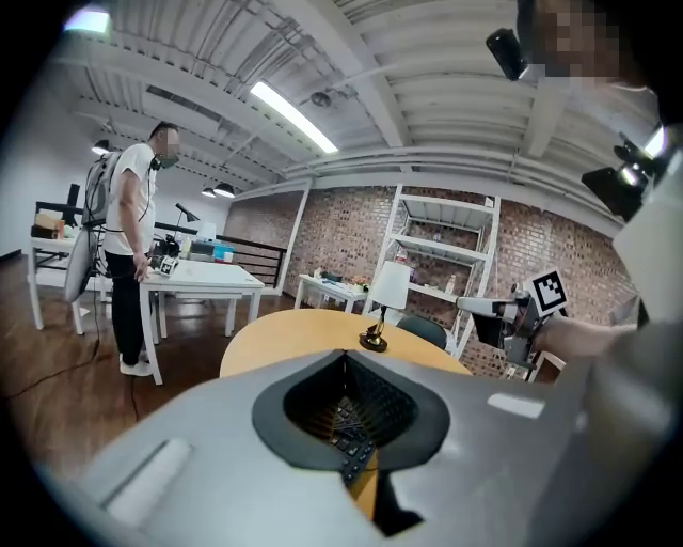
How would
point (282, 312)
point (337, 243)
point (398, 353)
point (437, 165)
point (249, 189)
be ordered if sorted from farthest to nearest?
point (249, 189), point (337, 243), point (437, 165), point (282, 312), point (398, 353)

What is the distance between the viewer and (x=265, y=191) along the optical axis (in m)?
4.26

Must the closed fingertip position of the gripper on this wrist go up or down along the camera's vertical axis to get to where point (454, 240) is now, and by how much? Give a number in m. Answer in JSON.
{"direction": "up", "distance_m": 0.420}

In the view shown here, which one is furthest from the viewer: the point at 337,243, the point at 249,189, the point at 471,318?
the point at 249,189

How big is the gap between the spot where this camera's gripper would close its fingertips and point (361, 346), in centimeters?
62.3

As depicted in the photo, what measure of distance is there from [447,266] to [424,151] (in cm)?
142.2

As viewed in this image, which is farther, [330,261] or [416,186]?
[330,261]

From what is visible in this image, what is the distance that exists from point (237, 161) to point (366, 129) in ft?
10.58

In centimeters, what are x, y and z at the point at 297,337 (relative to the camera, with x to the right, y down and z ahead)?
(-19.2, 27.0, 60.8)

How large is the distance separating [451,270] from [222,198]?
6785mm

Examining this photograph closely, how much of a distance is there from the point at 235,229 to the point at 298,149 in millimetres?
4172

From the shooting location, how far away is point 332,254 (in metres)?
2.77

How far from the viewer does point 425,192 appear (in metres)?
2.00

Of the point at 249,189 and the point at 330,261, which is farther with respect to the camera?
the point at 249,189

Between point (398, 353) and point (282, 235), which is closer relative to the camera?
point (398, 353)

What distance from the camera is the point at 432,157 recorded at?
1593 millimetres

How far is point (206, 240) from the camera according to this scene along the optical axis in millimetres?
1430

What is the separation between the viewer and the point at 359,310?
7.713 ft

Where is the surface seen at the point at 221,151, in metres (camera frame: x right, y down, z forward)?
(-2.848, -2.753, 2.660)

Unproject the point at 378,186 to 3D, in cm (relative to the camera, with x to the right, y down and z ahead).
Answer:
(54.3, -136.4, 241.9)

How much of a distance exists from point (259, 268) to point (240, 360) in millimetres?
3460

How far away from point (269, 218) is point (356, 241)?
9.301 feet

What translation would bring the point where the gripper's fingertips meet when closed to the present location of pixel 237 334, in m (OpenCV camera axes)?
(-0.387, 0.175, 0.375)

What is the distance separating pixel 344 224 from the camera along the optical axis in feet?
8.87

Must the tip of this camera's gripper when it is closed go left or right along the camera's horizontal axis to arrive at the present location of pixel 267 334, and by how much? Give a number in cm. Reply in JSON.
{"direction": "left", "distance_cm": 30.3}

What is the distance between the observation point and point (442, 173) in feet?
6.09

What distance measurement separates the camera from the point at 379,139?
2.02 metres
